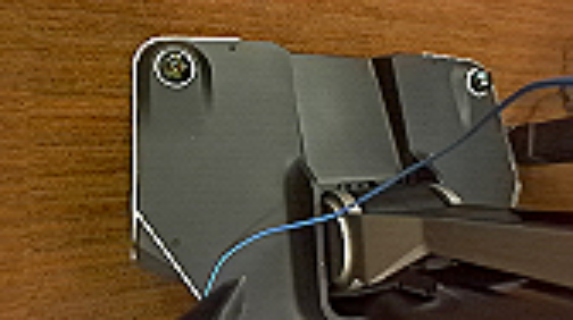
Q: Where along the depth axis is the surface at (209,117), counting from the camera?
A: The surface at (209,117) sits about 17.1 inches away.
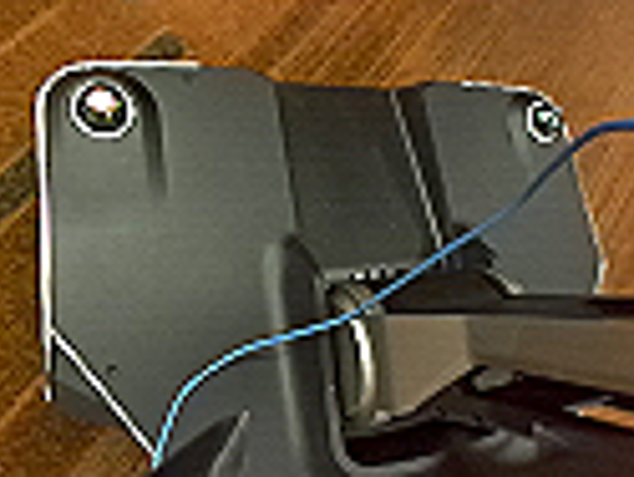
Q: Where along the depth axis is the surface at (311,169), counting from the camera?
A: The surface at (311,169) sits about 20.9 inches away.
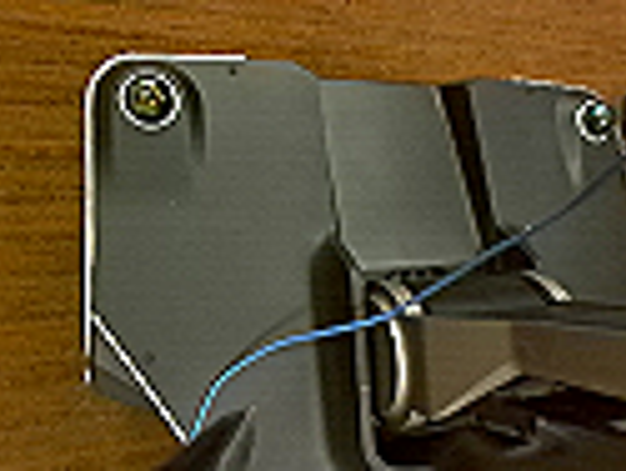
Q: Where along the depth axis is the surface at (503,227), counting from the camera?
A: The surface at (503,227) sits about 20.5 inches away.
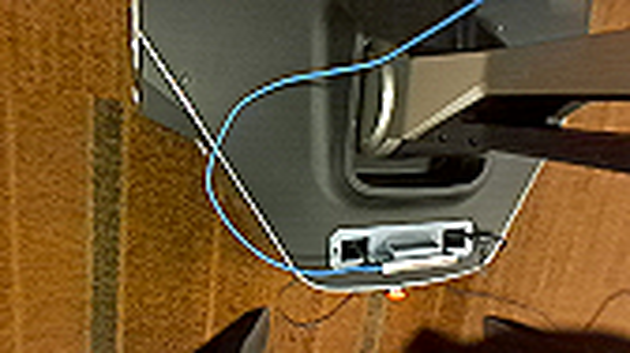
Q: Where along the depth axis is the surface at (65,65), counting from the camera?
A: The surface at (65,65) sits about 22.7 inches away.
